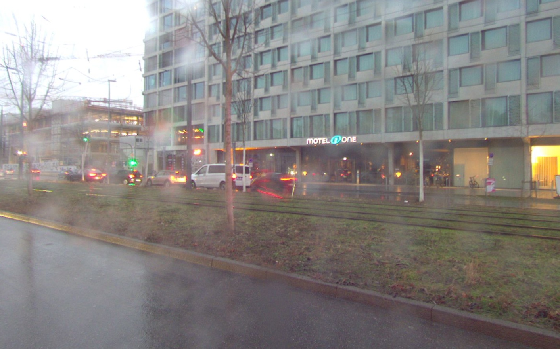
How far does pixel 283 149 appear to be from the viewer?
49.6m

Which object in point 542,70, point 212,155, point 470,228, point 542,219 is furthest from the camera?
point 212,155

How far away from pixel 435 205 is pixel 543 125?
71.3ft

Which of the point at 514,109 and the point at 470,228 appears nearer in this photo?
the point at 470,228

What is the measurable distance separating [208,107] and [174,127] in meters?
10.6

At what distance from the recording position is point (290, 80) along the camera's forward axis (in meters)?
45.9

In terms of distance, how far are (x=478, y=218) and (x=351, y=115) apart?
31.6 meters

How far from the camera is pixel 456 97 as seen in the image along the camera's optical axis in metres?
35.0

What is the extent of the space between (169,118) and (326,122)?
31.3 metres

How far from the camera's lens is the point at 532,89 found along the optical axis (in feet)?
104

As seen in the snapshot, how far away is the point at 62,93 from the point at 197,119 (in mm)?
45806

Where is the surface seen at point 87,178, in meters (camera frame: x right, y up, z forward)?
(-17.46, -0.34, 35.00)

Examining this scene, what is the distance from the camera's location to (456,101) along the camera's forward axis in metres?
35.2

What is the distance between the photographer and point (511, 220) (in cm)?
1014

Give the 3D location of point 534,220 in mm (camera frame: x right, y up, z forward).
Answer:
(6381, -1107, 10423)

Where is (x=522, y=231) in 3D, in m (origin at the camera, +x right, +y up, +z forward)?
(4.86, -1.11, 8.34)

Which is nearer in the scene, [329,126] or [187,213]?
[187,213]

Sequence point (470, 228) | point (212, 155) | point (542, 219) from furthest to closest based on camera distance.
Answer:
point (212, 155) > point (542, 219) > point (470, 228)

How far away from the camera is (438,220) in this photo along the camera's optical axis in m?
10.0

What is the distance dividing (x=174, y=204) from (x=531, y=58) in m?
31.1

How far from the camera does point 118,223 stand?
903 cm

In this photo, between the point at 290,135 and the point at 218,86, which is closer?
the point at 290,135

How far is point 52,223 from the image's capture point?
914 centimetres
